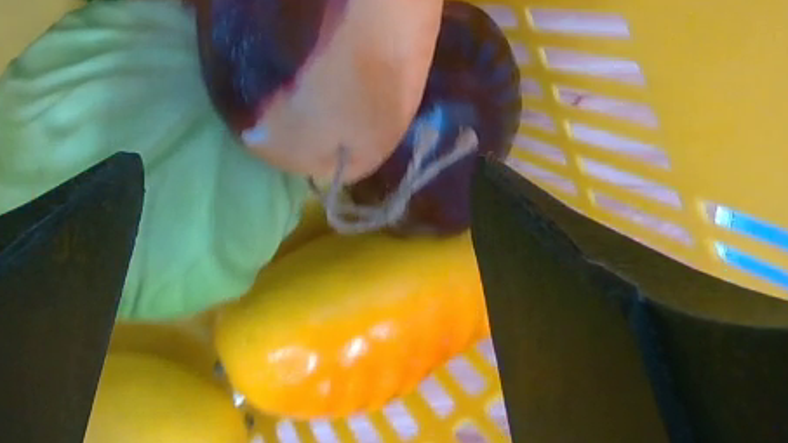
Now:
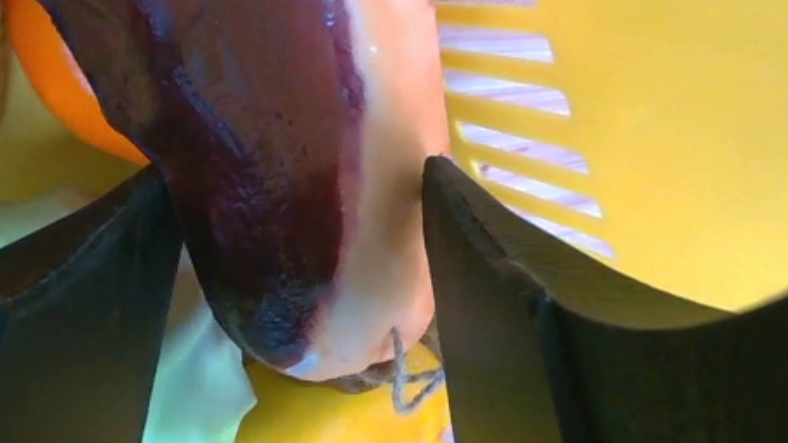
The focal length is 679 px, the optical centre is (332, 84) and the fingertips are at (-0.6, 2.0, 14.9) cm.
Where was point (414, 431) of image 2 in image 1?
[476, 308]
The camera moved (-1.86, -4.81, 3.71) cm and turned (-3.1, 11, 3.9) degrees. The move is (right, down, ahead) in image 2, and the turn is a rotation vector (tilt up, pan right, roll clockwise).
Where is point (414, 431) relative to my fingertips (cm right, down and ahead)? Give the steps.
Match in image 1: (476, 308)
Lens distortion: small
Without the rotation = (476, 308) rotated by (3.1, -11, -3.9) degrees = (355, 258)
Shift in y = 258 - 431 = -173 px
Pixels from centre = 258 - 84 = 174 px
Depth = (focal length · move down - pixels from centre · move ahead) / shift = (679 · (-4.81) - 174 · 3.71) / (-173) = (-3265.99 - 645.54) / (-173) = -3911.53 / (-173) = 22.6 cm
Right of the camera = (x - centre x) · depth / focal length = (414 - 332) · 22.6 / 679 = 2.7 cm
Down from the camera = (y - centre y) · depth / focal length = (431 - 84) · 22.6 / 679 = 11.5 cm
From the fingertips = (right, down, depth) - fingertips = (2.7, 11.5, 22.6) - (-0.6, 2.0, 14.9) = (3.3, 9.5, 7.7) cm
Between the fingers? no
